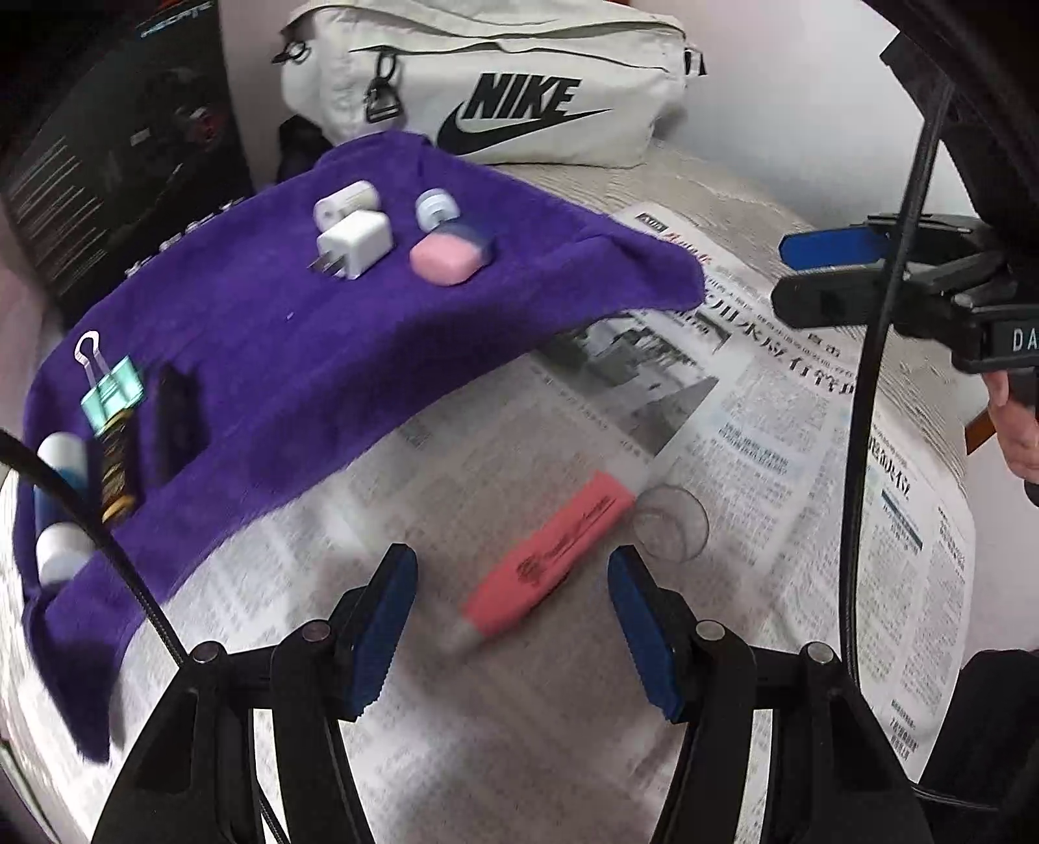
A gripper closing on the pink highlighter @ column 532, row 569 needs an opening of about 0.7 in.
